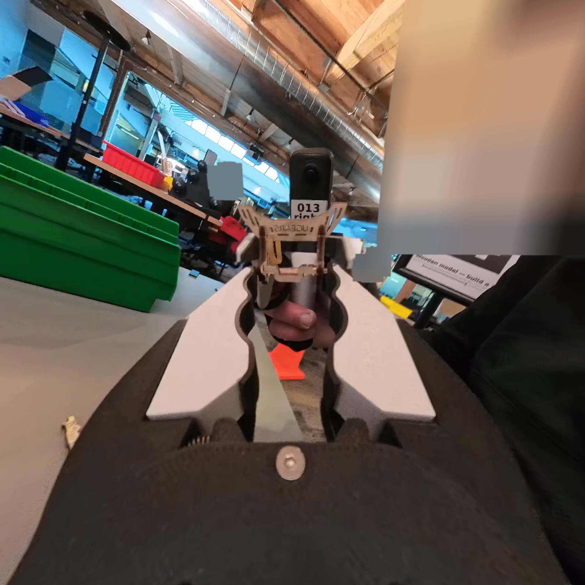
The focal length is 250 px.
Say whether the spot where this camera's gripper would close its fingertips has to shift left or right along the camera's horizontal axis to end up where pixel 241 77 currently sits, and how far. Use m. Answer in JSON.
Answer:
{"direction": "left", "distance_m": 0.719}

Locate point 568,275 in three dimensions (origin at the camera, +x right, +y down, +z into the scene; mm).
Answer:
(280, -18, 250)

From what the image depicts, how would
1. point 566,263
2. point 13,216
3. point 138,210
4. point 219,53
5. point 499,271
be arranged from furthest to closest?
point 219,53 > point 499,271 > point 138,210 > point 566,263 > point 13,216

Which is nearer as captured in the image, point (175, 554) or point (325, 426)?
point (175, 554)

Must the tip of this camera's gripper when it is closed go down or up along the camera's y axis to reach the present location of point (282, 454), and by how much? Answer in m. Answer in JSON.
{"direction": "down", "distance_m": 0.049}

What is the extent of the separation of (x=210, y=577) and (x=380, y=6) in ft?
12.962

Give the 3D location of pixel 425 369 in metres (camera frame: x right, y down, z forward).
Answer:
(0.040, 0.023, 0.073)

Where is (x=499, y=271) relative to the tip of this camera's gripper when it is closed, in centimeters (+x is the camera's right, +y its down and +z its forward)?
(45.4, -3.1, 38.7)

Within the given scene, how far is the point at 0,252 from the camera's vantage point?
0.245m

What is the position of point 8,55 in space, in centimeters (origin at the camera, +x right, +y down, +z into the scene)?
(-515.8, -429.1, 445.1)

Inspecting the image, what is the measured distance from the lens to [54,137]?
291.8 centimetres

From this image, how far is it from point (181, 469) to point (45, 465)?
15.5 cm

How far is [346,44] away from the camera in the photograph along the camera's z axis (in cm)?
312.5

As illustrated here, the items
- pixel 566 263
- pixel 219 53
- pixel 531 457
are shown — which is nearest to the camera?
pixel 531 457

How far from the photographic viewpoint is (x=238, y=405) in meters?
0.071

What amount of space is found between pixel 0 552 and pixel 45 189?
463 millimetres

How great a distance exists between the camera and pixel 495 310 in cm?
31.5

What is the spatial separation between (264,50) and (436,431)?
13.671ft

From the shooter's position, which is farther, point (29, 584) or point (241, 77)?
point (241, 77)

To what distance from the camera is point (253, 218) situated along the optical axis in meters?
0.135

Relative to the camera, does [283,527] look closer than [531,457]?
Yes

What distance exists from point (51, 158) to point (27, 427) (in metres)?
5.326

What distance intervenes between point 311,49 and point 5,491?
4696 millimetres

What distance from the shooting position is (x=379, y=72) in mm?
3299

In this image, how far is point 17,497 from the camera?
0.119m

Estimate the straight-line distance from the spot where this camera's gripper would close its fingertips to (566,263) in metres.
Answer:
0.304

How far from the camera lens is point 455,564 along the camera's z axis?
1.48 inches
